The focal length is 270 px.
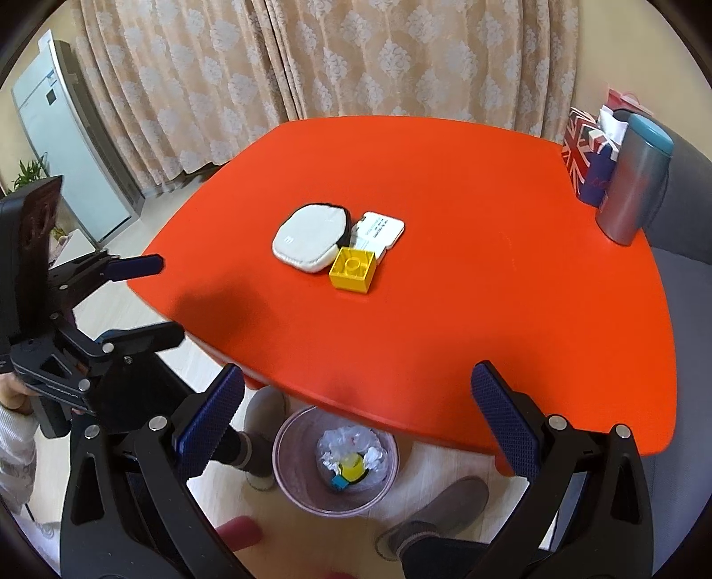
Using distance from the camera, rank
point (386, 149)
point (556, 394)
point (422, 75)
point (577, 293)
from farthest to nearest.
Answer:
point (422, 75) → point (386, 149) → point (577, 293) → point (556, 394)

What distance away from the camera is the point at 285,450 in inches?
16.66

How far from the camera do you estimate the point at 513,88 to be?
2.513 feet

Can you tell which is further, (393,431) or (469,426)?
(393,431)

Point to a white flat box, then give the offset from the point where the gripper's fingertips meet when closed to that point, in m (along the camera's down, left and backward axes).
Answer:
[381, 232], offset (-0.093, -0.024, -0.140)

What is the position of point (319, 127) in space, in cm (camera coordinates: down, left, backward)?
(-33.6, 7.6, -49.7)

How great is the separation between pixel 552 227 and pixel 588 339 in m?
0.139

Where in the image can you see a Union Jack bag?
(588, 156)

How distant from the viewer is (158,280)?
302 mm

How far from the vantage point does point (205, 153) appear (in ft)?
4.259

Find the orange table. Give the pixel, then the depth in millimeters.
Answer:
[445,178], 321 millimeters

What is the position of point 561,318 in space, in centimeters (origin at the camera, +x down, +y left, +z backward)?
(2.6, -17.8, -18.7)

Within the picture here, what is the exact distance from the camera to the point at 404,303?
0.738ft

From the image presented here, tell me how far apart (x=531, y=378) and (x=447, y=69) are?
1180mm

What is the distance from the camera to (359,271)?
23.2 centimetres

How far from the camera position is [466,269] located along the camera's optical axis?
23.5 cm

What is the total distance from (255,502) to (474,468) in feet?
1.744

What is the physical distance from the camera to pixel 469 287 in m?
0.223

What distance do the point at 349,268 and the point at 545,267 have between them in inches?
7.49

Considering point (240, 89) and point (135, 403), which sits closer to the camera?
point (135, 403)

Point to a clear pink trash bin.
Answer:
(335, 463)

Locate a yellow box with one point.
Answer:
(354,270)

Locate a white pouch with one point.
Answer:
[309,238]
